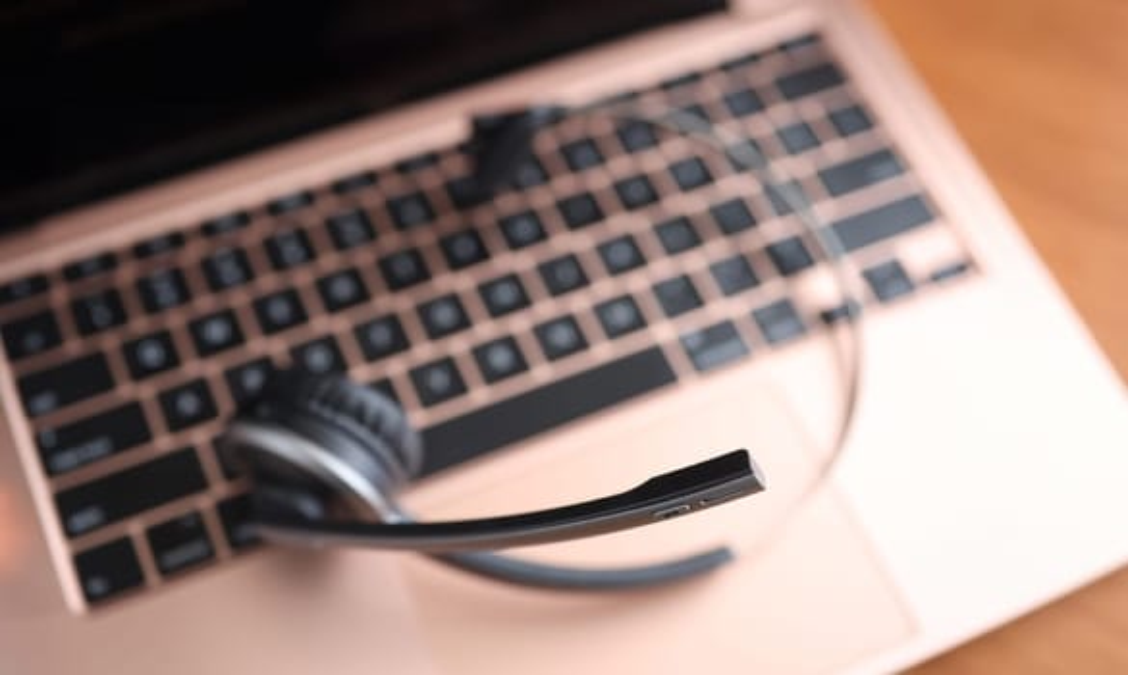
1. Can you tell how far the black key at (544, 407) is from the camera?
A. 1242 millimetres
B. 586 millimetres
B
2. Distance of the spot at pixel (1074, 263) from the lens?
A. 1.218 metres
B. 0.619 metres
B
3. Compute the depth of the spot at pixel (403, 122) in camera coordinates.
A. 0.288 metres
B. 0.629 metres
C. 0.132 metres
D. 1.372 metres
B
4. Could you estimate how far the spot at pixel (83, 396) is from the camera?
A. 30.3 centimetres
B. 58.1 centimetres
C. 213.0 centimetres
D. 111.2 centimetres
B
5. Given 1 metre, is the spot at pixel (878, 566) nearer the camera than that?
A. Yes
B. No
A
